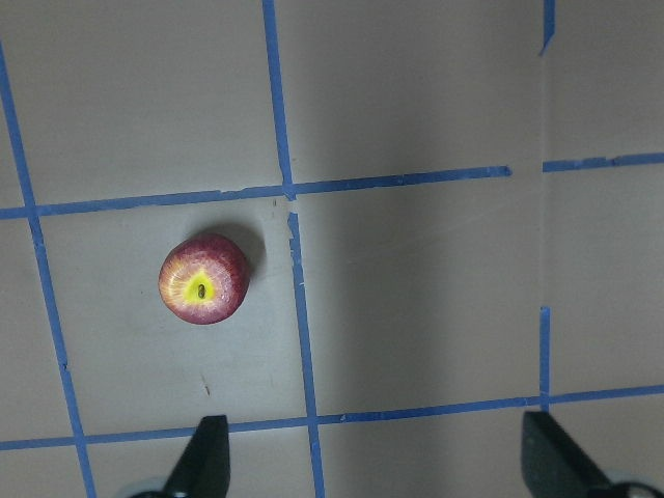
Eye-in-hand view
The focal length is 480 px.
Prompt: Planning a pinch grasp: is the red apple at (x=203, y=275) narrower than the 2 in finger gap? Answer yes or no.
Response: no

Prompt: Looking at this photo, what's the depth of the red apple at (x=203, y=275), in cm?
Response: 39.4 cm

